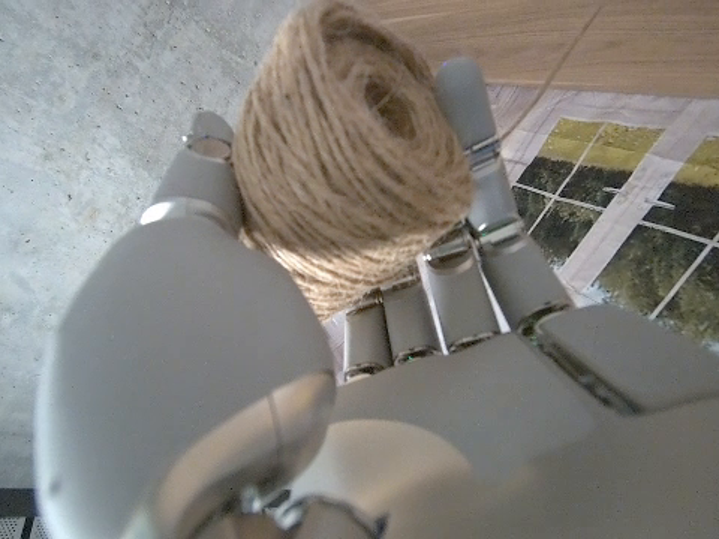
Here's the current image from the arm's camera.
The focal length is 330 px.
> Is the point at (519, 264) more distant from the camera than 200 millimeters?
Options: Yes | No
No
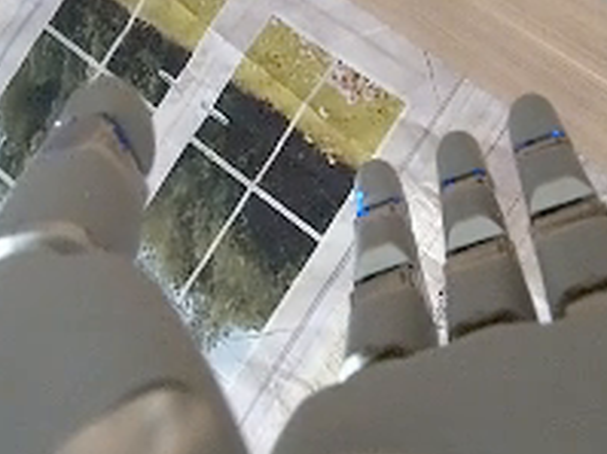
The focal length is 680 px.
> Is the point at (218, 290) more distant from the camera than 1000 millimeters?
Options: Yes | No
No
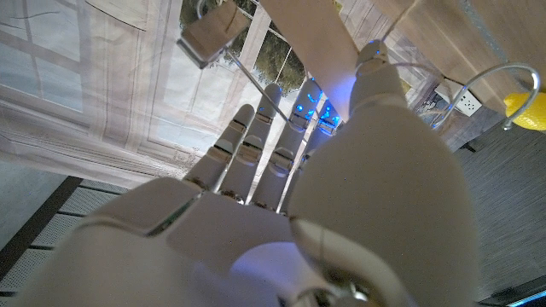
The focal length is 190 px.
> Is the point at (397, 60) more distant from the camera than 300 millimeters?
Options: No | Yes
Yes
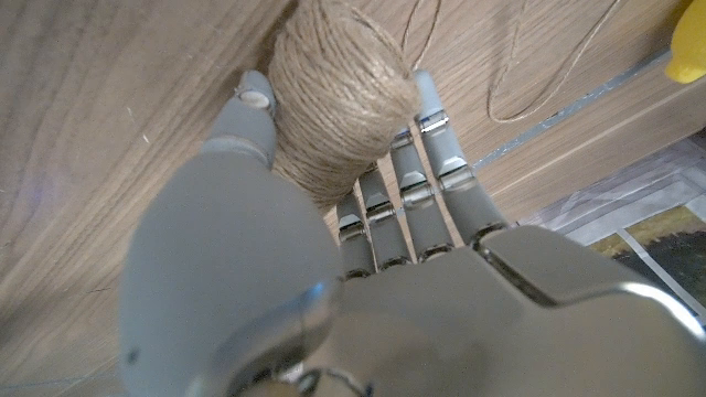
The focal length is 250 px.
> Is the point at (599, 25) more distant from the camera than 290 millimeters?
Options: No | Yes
No
